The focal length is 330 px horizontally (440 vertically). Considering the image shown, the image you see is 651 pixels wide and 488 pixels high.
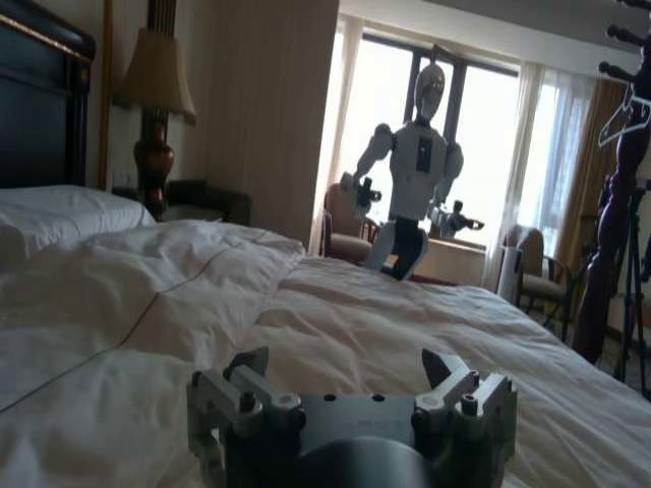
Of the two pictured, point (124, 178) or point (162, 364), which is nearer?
point (162, 364)

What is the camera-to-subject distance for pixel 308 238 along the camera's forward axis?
3427mm

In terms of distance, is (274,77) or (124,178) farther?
(274,77)

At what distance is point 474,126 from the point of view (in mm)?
4554

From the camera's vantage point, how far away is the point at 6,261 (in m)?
0.773

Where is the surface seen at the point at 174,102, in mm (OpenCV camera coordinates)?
(-872, -607, 1834)

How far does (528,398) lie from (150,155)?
6.487ft

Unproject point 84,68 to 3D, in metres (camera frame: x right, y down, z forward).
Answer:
(-1.162, -0.633, 1.548)

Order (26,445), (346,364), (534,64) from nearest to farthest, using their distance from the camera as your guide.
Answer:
(26,445) → (346,364) → (534,64)

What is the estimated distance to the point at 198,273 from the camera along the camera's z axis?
0.861m

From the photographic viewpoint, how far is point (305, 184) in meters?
3.411

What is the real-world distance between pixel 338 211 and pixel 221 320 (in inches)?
126.55

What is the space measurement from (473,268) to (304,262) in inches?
145.29

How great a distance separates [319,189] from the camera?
11.815ft

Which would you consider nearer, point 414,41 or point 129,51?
point 129,51

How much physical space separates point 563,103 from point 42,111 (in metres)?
5.354

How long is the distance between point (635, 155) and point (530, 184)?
11.499 feet

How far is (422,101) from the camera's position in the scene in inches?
71.37

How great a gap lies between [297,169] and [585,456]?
3.054m

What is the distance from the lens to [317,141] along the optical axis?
3396 mm

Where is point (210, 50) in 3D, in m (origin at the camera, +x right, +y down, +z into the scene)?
(-1.142, -1.397, 3.110)

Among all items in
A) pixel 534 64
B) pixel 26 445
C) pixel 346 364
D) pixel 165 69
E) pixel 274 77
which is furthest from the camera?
pixel 534 64

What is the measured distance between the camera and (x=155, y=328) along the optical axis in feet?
1.889
